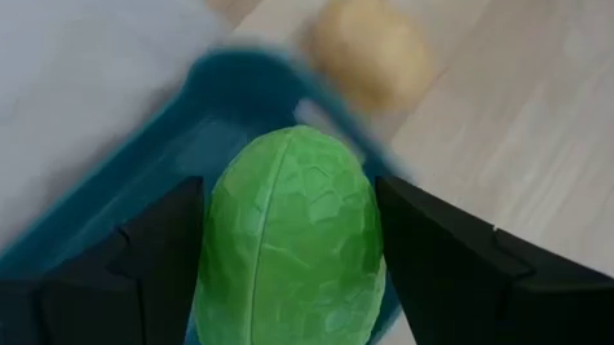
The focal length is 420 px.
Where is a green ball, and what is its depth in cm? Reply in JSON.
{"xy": [291, 273], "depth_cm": 8.2}
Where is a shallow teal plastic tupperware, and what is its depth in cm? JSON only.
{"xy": [248, 94], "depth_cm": 15.8}
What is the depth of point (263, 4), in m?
0.20
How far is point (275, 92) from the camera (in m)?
0.15
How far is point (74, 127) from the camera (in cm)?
15.6
